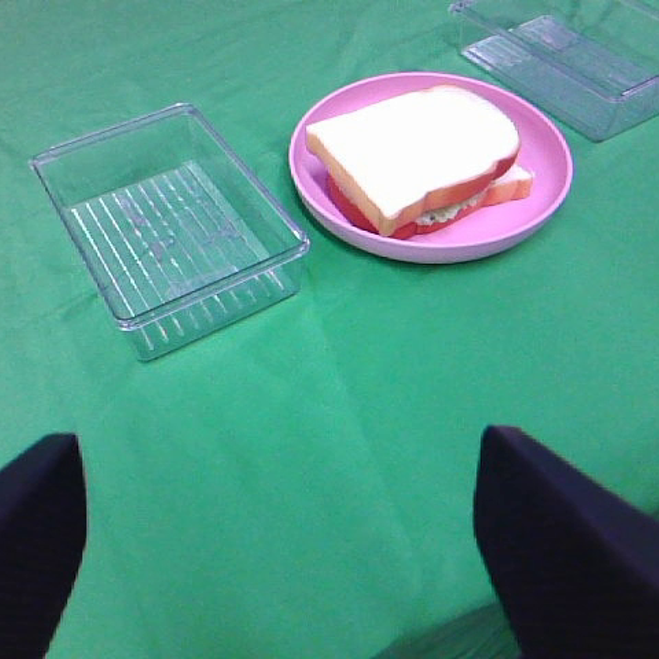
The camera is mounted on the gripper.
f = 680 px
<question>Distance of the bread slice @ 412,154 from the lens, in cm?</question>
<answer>48.6</answer>
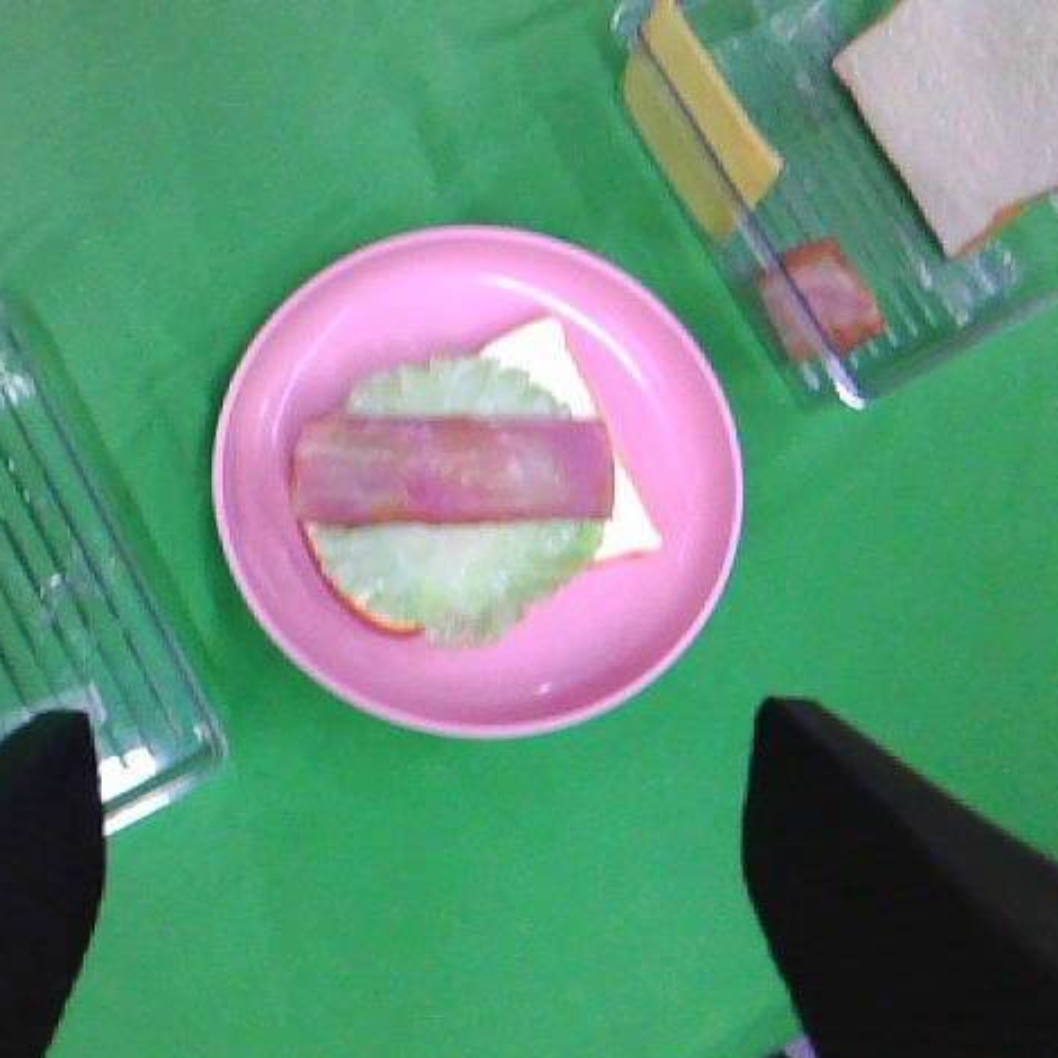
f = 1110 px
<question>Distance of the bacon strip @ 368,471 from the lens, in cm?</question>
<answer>42.4</answer>
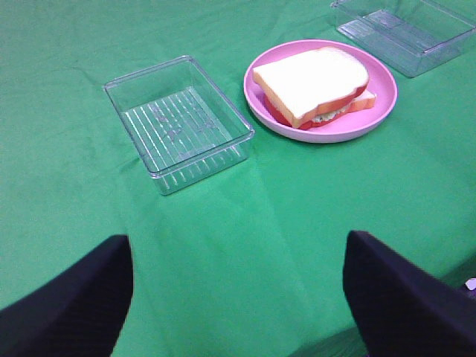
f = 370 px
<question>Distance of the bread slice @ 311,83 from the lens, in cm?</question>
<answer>48.6</answer>
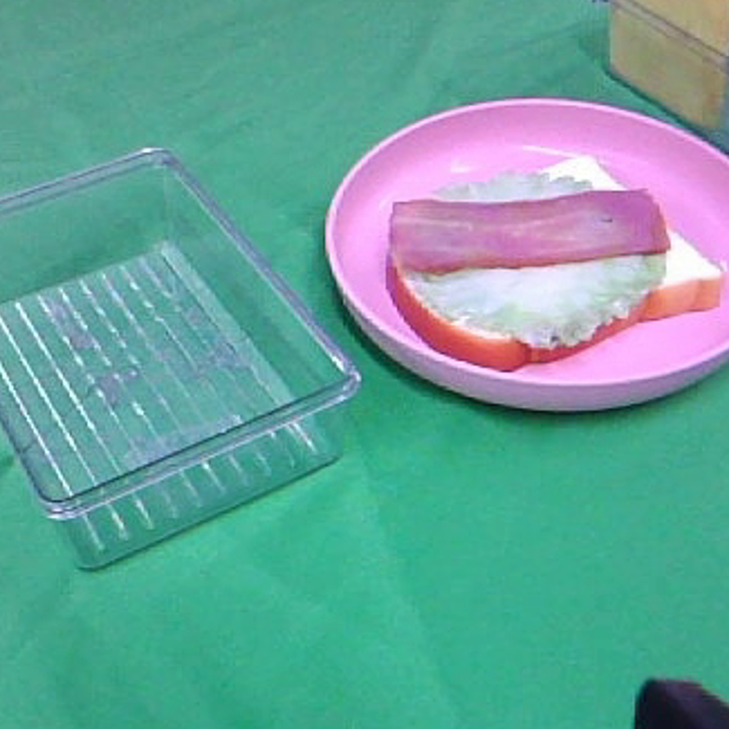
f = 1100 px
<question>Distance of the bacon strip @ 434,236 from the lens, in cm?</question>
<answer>51.4</answer>
